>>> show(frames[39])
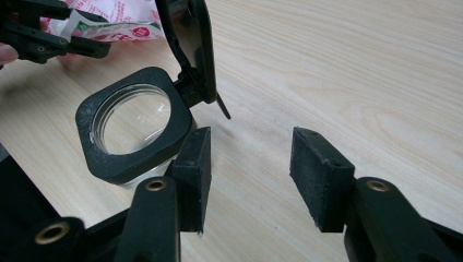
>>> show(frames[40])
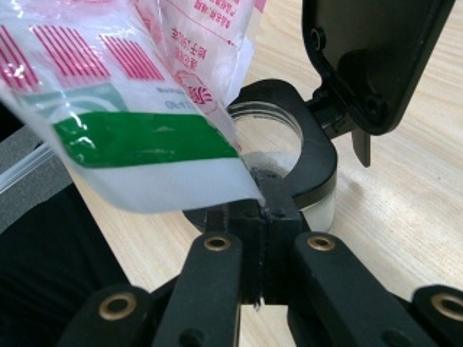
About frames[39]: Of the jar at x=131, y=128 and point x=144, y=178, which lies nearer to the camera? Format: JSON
{"result": "point x=144, y=178"}
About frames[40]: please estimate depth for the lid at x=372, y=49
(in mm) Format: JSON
{"result_mm": 111}
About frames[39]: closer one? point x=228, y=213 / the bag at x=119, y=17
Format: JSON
{"result": "point x=228, y=213"}
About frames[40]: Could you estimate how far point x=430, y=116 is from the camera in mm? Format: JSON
{"result_mm": 227}
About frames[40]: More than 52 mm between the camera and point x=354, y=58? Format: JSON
{"result": true}
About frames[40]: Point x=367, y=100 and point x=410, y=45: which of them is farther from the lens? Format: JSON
{"result": "point x=367, y=100"}
